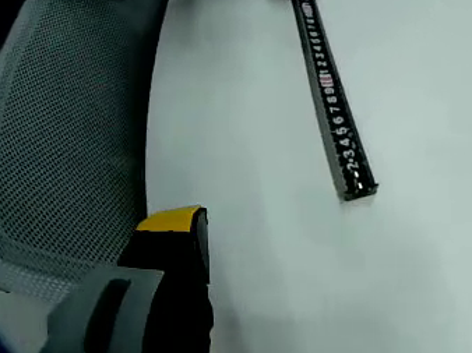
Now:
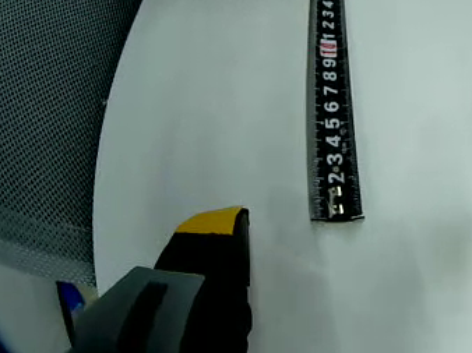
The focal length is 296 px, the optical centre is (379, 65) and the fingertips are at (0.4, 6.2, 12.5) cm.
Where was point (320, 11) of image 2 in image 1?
[313, 55]
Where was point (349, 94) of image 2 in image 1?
[349, 110]
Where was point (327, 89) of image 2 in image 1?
[332, 109]
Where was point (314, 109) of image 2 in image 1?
[327, 123]
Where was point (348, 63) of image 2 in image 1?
[343, 89]
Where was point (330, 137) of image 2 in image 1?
[342, 140]
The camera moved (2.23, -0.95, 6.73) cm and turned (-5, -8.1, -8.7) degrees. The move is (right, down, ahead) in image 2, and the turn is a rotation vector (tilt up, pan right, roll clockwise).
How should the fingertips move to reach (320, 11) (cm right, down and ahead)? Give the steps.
In image 1: (313, 55)
Lens distortion: small
With the camera's turn undone = (313, 55) rotated by (5, 8.1, 8.7) degrees = (360, 23)
Shift in x = 360 − 320 = 40 px
Pixels from centre = 360 − 379 = -19 px
Depth = (focal length × move right − pixels from centre × move ahead) ÷ shift = (296 × 2.23 − (-19) × 6.73) ÷ 40 = (660.08 − (-127.87)) ÷ 40 = 787.95 ÷ 40 = 19.7 cm
Right of the camera = (x − centre x) × depth ÷ focal length = (320 − 379) × 19.7 ÷ 296 = -3.9 cm
Down from the camera = (y − centre y) × depth ÷ focal length = (11 − 65) × 19.7 ÷ 296 = -3.6 cm
From the fingertips = (right, down, depth) − fingertips = (-3.9, -3.6, 19.7) − (0.4, 6.2, 12.5) = (-4.3, -9.8, 7.2) cm
Would the fingertips close on that exact spot? no
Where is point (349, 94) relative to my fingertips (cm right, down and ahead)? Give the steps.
In image 1: (349, 110)
Lens distortion: small
With the camera's turn undone = (349, 110) rotated by (5, 8.1, 8.7) degrees = (386, 82)
Shift in x = 386 − 349 = 37 px
Pixels from centre = 386 − 379 = 7 px
Depth = (focal length × move right − pixels from centre × move ahead) ÷ shift = (296 × 2.23 − 7 × 6.73) ÷ 37 = (660.08 − 47.11) ÷ 37 = 612.97 ÷ 37 = 16.6 cm
Right of the camera = (x − centre x) × depth ÷ focal length = (349 − 379) × 16.6 ÷ 296 = -1.7 cm
Down from the camera = (y − centre y) × depth ÷ focal length = (94 − 65) × 16.6 ÷ 296 = 1.6 cm
From the fingertips = (right, down, depth) − fingertips = (-1.7, 1.6, 16.6) − (0.4, 6.2, 12.5) = (-2.1, -4.6, 4.1) cm
Would the fingertips close on that exact spot? no
